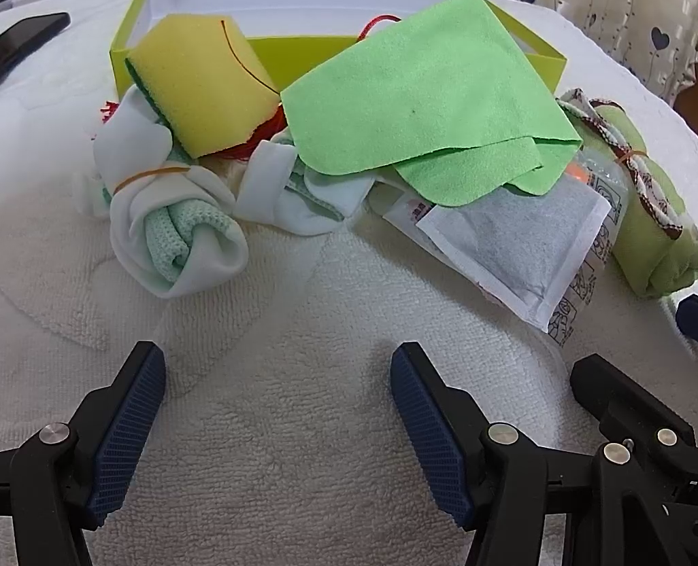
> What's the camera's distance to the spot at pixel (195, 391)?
~0.112 meters
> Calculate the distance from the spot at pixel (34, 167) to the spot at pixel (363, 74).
~0.156 meters
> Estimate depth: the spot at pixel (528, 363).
~0.133 meters
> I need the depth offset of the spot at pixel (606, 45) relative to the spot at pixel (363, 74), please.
~0.581 meters
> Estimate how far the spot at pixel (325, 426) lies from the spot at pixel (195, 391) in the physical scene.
~0.038 meters
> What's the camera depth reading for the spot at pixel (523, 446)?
~0.078 meters
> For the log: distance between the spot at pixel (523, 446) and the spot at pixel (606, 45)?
~1.011 meters
